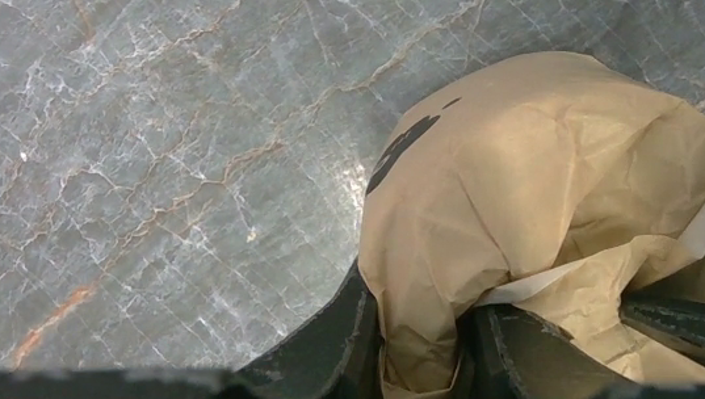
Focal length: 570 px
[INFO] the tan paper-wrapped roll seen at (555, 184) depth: 96mm
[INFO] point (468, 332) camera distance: 102mm
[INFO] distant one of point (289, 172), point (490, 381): Point (289, 172)
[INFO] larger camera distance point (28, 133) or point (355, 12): Point (28, 133)
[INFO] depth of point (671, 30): 201mm
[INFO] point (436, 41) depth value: 222mm
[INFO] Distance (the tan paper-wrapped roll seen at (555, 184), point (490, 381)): 36mm
